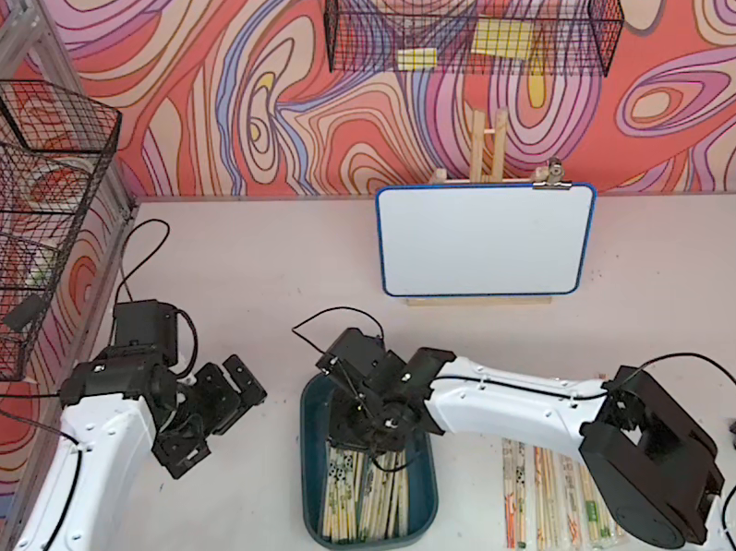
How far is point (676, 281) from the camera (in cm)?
111.6
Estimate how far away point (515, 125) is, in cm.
115.6
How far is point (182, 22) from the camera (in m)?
1.01
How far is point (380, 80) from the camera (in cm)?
109.6
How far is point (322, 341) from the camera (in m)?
0.75
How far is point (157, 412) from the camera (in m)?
0.60
